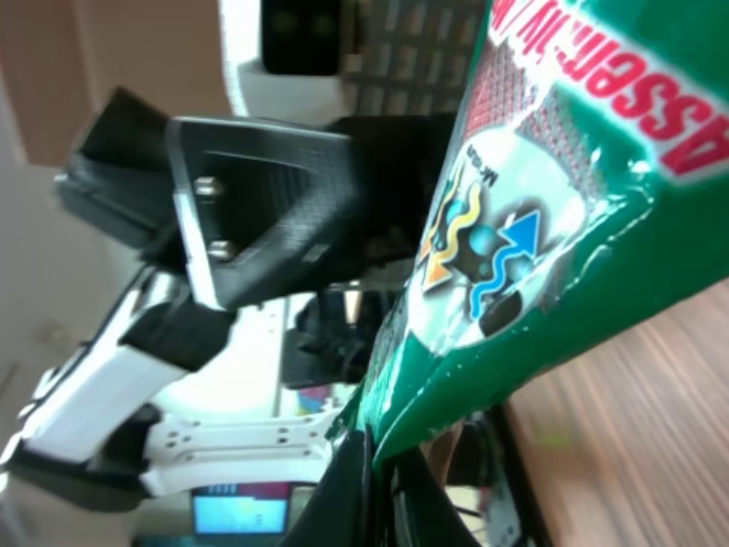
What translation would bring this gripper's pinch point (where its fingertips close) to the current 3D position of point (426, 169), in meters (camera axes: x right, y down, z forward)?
(0.025, -0.081, 0.124)

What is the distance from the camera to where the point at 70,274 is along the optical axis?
283.4 cm

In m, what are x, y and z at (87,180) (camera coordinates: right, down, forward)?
(-0.136, -0.046, 0.244)

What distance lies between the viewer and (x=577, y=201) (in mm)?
64

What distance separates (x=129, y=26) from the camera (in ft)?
2.553

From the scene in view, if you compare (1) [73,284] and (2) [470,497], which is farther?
(1) [73,284]

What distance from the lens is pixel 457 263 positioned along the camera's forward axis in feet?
0.260

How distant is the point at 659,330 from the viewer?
1.046 ft

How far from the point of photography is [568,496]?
403 millimetres

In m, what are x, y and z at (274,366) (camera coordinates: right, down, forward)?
(-0.620, 0.646, 3.430)

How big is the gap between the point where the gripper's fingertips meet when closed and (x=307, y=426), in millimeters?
410

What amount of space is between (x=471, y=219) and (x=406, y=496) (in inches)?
1.66

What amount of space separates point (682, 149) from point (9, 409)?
12.873 ft

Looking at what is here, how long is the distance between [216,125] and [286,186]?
0.100ft

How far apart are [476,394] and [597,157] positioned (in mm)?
39

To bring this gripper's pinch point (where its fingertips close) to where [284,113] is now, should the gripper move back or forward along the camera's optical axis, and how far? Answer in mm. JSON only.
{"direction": "forward", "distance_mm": 120}

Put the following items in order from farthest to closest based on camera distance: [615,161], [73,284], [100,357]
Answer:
[73,284] → [100,357] → [615,161]

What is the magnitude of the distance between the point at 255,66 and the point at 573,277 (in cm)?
17.7

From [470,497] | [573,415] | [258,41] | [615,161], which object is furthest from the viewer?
[470,497]

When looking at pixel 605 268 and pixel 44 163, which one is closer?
pixel 605 268

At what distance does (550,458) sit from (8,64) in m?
0.982

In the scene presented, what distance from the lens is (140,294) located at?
12.95 inches

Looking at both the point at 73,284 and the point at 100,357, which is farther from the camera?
the point at 73,284

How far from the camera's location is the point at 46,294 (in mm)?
2896

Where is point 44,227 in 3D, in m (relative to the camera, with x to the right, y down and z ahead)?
(-1.705, -0.248, 2.669)

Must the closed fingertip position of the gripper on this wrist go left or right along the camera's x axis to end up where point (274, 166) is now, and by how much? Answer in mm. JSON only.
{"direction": "left", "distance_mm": 29}

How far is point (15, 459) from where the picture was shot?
0.404 meters
